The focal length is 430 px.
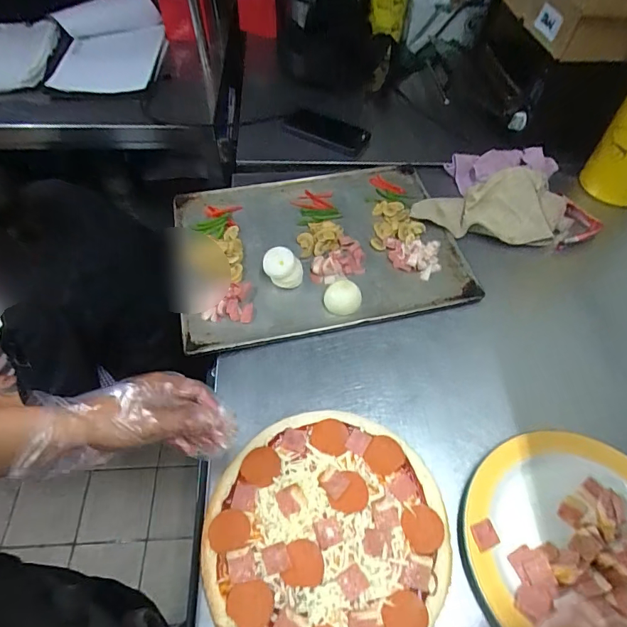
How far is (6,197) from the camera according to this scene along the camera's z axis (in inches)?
32.81

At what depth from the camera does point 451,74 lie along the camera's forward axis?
1062 mm

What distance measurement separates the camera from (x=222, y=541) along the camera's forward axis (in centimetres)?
45.5

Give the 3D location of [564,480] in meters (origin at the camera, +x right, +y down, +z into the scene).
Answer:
(0.292, 0.194, 0.497)

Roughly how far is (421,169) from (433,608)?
28.53 inches

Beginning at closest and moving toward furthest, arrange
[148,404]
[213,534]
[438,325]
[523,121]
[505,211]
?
[148,404], [213,534], [438,325], [505,211], [523,121]

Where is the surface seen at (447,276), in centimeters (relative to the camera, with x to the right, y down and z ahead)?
(21.3, -5.8, 67.9)

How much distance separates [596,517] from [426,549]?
0.195 m

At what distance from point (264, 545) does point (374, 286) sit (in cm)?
39.2

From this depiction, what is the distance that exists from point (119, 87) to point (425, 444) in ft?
3.662

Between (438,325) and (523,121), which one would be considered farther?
(523,121)

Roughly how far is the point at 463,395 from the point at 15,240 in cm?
89.1

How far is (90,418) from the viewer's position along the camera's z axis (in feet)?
1.251

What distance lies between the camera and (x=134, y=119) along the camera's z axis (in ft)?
3.058

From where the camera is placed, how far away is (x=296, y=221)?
0.741 meters

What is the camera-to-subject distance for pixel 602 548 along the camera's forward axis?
1.459 ft

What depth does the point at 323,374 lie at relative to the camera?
1.921 feet

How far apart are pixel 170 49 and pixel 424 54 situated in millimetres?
726

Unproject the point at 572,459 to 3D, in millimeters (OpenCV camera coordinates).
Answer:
(307, 173, 506)

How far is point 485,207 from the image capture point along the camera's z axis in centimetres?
74.6

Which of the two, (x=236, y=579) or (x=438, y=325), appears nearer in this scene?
(x=236, y=579)

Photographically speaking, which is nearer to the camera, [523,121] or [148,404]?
[148,404]

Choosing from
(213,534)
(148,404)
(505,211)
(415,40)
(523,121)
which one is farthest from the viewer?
(415,40)
